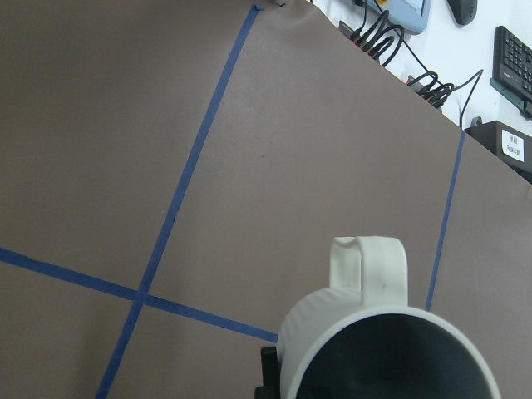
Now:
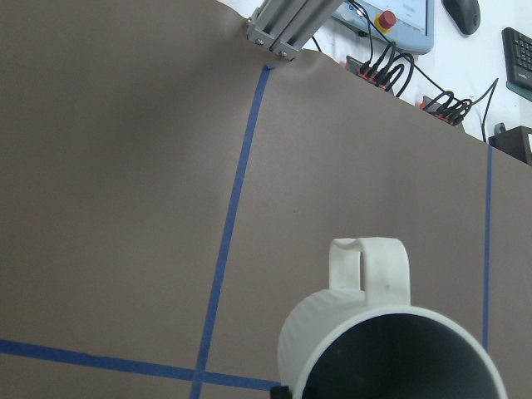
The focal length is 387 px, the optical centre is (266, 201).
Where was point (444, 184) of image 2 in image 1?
[413, 160]
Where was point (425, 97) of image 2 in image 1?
[410, 77]
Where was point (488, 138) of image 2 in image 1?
[464, 128]
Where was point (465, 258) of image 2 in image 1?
[422, 234]
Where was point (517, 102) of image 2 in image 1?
[497, 101]
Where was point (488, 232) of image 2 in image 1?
[447, 213]
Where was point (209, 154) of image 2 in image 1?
[182, 82]
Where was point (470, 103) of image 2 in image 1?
[452, 88]
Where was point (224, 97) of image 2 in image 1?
[206, 28]
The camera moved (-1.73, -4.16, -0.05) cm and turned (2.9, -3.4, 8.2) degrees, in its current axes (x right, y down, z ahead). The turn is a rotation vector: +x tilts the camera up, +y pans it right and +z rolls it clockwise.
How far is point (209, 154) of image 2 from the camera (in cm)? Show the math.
Same point in image 1: (182, 82)
Lens distortion: small
Corrected for the turn = (182, 82) rotated by (-2.9, 3.4, -8.2) degrees = (192, 116)
Disparity in y = 116 - 154 = -38 px
Pixels from centre = 116 - 201 = -85 px
Depth = (focal length × move down - pixels from centre × move ahead) / disparity = (387 × (-4.16) - (-85) × (-0.05)) / (-38) = (-1609.92 - 4.25) / (-38) = -1614.17 / (-38) = 42.5 cm
